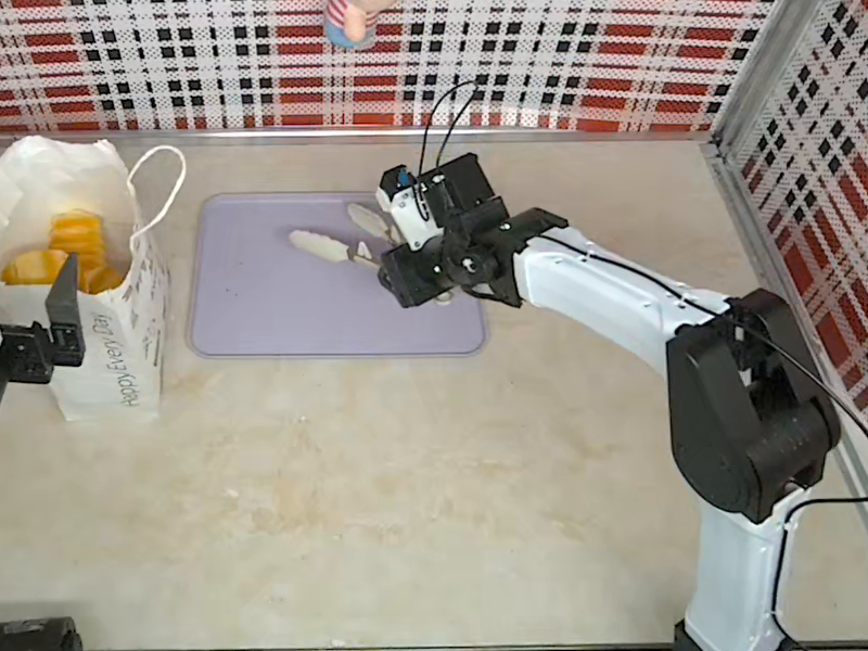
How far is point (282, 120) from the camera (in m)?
1.282
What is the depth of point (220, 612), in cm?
81.7
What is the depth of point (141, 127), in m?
1.284
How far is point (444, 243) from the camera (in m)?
0.824
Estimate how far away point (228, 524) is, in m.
0.868
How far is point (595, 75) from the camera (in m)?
1.214
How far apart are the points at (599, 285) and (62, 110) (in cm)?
91.9
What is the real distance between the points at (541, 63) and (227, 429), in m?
0.709
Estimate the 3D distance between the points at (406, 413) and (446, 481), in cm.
9.4
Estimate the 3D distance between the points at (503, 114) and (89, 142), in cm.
69.2
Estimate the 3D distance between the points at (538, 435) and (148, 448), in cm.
45.5
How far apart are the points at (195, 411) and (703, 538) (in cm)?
56.2
